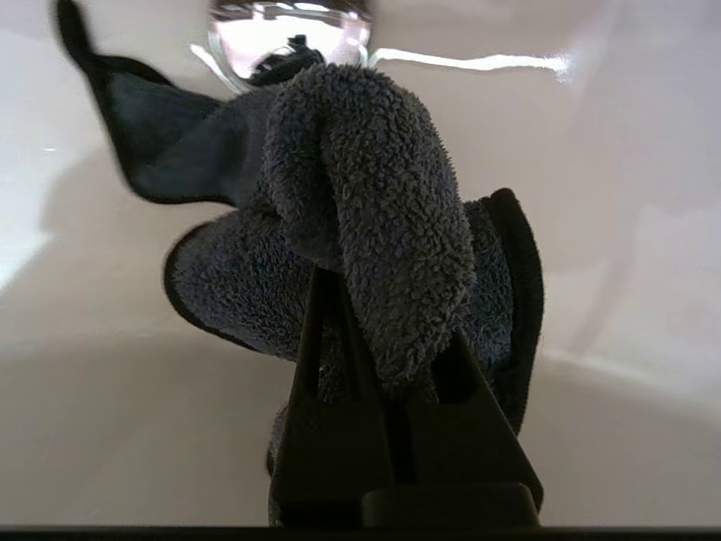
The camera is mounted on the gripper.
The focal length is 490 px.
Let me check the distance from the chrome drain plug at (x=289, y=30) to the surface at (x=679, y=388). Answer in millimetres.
About 252mm
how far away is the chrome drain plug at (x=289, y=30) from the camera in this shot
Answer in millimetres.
About 203mm
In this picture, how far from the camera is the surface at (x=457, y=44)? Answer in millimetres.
About 222mm
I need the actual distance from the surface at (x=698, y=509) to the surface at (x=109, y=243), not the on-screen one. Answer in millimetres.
About 299mm
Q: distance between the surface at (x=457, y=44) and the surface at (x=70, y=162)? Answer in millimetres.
About 186mm
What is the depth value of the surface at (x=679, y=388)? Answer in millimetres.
About 252mm
